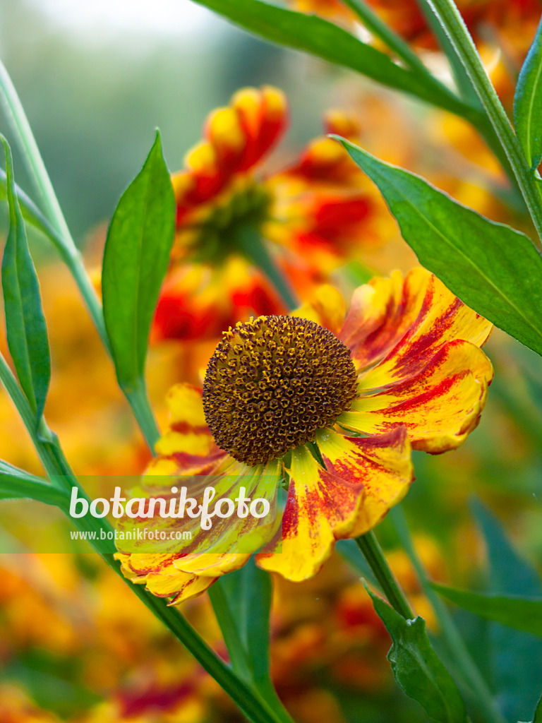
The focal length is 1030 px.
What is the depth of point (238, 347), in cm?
13.3
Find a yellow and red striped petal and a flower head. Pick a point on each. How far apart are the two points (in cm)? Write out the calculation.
Yellow and red striped petal: pixel (336, 498), depth ~ 11.1 cm
Flower head: pixel (320, 421), depth ~ 12.5 cm
Gap across the image ~ 0.7 cm
Depth gap = 12.5 - 11.1 = 1.4 cm
Distance = sqrt(gap across the image**2 + depth gap**2) = sqrt(0.7**2 + 1.4**2) = 1.6 cm
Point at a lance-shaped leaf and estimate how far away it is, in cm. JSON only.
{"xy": [137, 264], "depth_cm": 13.4}
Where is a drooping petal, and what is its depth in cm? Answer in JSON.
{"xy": [188, 534], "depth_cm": 12.2}
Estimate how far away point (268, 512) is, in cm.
11.8
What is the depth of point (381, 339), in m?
0.137
